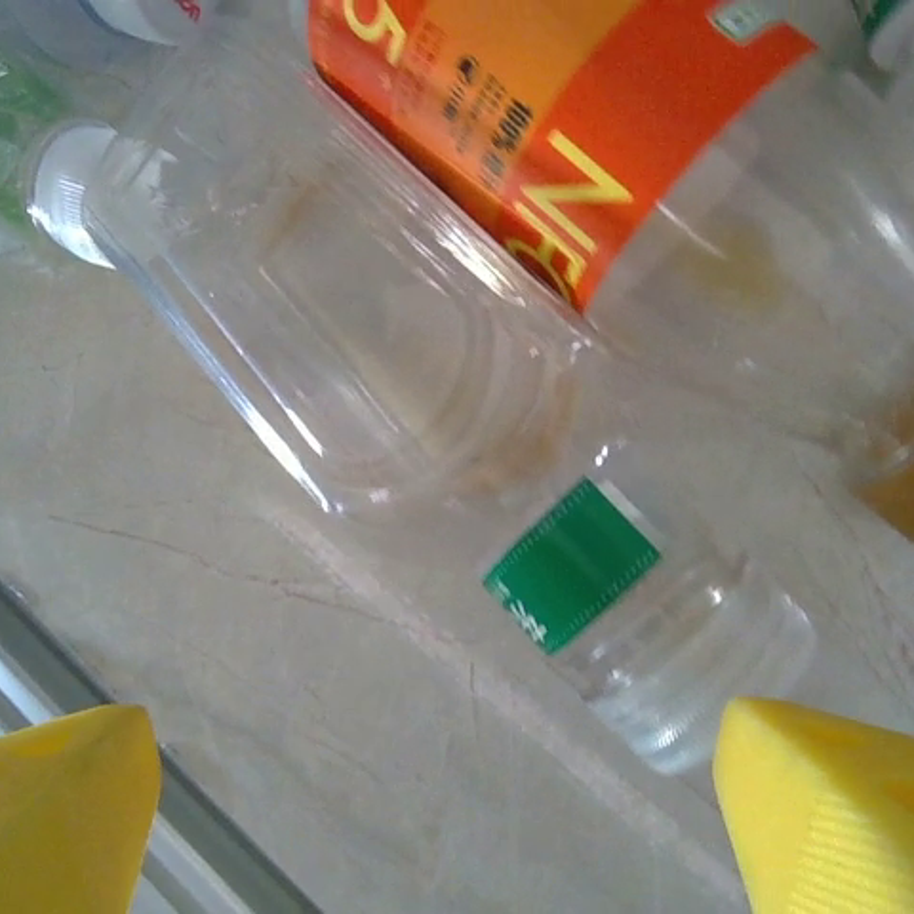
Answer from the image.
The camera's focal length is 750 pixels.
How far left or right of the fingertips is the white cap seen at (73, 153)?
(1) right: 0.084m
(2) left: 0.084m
2
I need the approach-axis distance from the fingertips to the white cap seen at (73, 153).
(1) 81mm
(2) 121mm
2
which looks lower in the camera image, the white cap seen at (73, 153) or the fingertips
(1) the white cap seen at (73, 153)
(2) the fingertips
2
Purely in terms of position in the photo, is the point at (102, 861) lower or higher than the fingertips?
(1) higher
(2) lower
2
